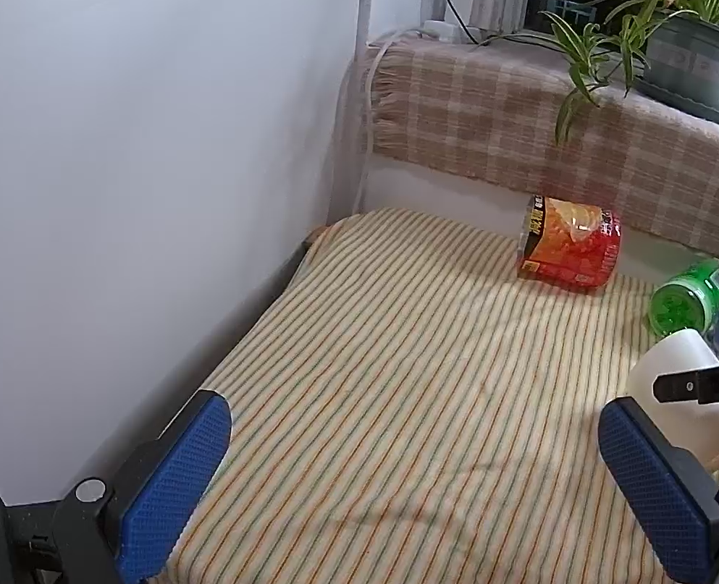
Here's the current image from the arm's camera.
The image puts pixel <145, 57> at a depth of 243 millimetres.
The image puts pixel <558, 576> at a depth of 201 millimetres.
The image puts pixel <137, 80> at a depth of 246 millimetres.
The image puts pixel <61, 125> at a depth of 209 millimetres.
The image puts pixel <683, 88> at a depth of 384 millimetres.
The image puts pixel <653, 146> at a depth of 363 millimetres.
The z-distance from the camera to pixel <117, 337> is 309 millimetres.
